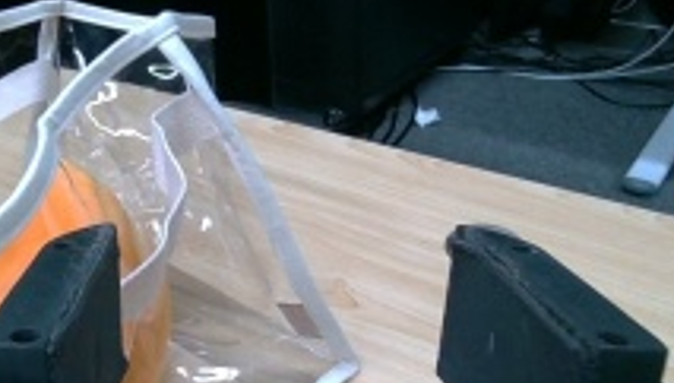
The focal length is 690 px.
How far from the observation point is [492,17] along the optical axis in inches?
85.58

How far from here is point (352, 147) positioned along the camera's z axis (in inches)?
22.85

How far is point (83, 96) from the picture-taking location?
26.9 centimetres

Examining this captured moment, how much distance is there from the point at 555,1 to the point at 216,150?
6.250 ft

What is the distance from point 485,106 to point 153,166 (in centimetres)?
168.7

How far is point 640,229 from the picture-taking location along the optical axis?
0.479 meters

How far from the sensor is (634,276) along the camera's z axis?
0.443 meters

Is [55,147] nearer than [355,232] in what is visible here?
Yes

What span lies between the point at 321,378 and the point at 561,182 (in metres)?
1.342

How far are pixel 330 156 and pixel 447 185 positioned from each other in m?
0.099

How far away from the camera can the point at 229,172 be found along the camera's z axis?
332mm

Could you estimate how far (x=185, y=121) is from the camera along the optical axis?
1.032 feet

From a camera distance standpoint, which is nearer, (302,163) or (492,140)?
(302,163)

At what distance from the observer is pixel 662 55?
1985 mm

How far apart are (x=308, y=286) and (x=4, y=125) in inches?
9.15

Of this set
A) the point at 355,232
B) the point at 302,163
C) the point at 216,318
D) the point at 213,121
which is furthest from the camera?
the point at 302,163

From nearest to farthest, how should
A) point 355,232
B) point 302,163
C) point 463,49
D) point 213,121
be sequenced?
point 213,121
point 355,232
point 302,163
point 463,49

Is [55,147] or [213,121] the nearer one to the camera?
[55,147]

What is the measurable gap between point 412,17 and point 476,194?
4.443 ft

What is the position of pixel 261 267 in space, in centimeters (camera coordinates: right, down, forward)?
(-3.9, 3.9, 34.7)

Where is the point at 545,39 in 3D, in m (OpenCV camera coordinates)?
(0.585, -0.429, 2.142)

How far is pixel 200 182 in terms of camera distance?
0.349 meters

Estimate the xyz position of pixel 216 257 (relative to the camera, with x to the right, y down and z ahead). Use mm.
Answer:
(-83, 45, 462)
